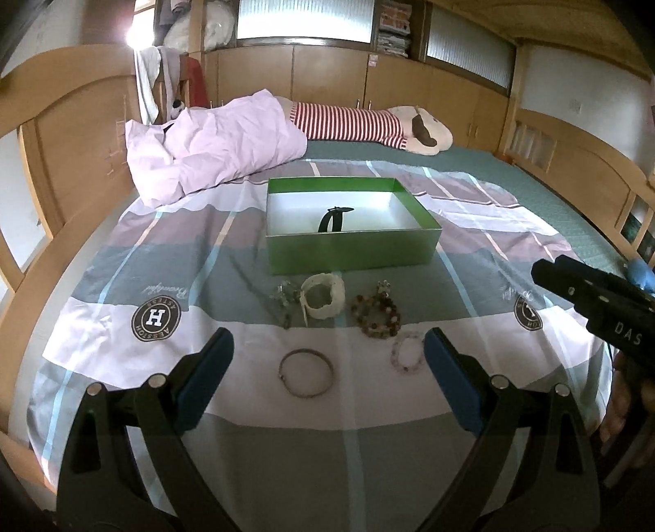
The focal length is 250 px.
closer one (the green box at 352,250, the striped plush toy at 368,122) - the green box
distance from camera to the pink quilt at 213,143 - 56.2 centimetres
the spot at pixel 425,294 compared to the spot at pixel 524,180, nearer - the spot at pixel 425,294
